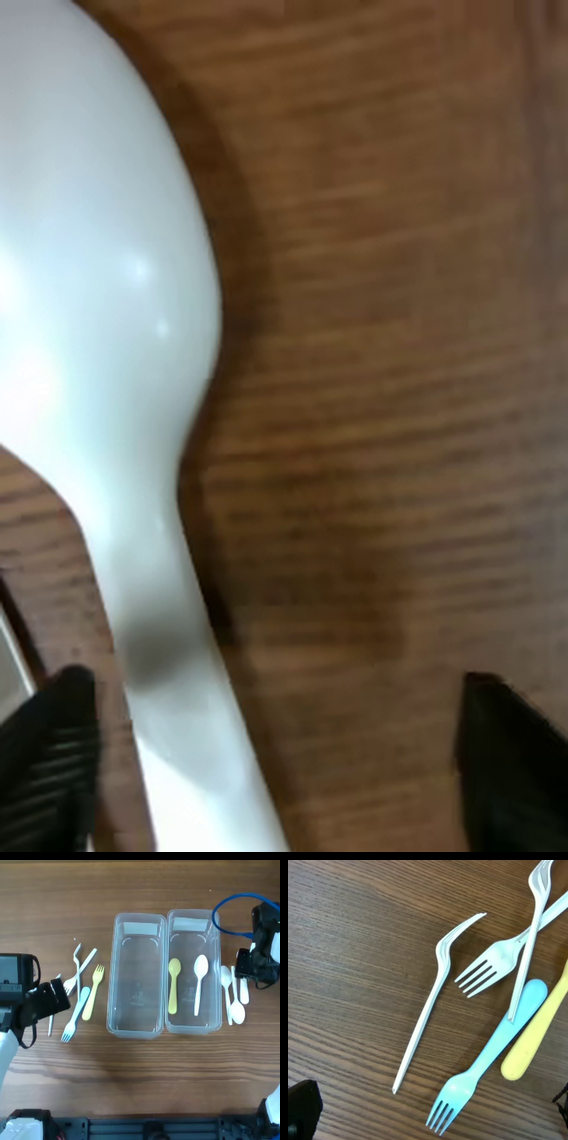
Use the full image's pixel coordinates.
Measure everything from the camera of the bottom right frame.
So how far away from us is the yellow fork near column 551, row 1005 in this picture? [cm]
22 cm.
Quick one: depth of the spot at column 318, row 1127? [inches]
9 in.
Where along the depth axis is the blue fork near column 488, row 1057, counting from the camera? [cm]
22 cm.
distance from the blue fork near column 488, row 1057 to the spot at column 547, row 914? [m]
0.14 m.
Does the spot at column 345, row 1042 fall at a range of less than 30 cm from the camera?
Yes.
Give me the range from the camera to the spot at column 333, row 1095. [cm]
22 cm.
